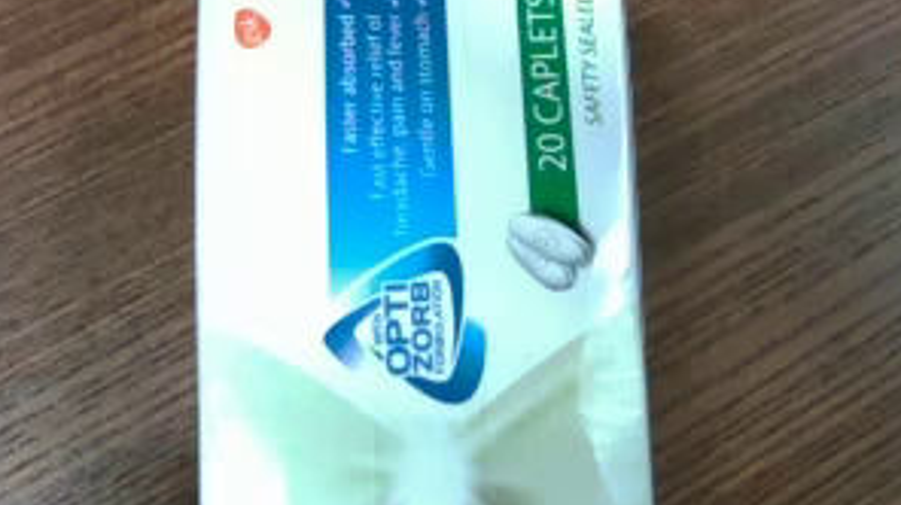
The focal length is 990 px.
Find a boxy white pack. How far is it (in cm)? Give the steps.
Location: (424, 439)
Opposite edges: (203, 380), (645, 374)
Apparent size = √((645 - 203)² + (380 - 374)²) = 442 px
Actual size ≈ 4.9 cm
Distance = focal length × actual size / apparent size = 990 × 4.9 / 442 = 11.0 cm
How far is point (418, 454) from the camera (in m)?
0.107
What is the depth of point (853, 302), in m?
0.142
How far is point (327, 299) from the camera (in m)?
0.109
